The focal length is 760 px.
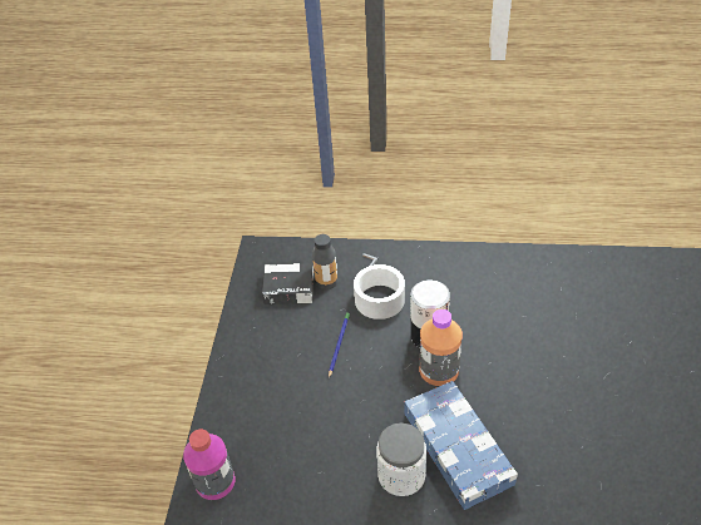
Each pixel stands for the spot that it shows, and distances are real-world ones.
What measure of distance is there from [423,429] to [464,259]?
423 mm

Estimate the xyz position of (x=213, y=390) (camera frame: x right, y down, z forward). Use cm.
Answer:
(-23.9, 22.4, 132.5)

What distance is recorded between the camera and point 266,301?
1449mm

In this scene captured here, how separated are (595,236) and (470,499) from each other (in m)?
1.719

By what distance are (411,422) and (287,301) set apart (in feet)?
1.161

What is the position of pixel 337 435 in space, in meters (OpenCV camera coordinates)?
(-0.021, 0.285, 1.250)

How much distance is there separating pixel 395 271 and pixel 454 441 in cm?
36.9

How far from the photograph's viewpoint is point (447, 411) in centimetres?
122.7

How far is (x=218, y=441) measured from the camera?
3.734 ft

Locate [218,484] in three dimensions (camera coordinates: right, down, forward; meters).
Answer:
(-0.201, 0.338, 1.153)

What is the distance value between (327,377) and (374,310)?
158 mm

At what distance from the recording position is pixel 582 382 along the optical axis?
1.297m

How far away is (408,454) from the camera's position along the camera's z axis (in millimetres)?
1107

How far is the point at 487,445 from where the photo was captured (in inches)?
46.50

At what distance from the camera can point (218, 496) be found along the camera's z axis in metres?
1.177

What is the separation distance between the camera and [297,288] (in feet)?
4.726

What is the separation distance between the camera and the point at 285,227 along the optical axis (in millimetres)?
2761
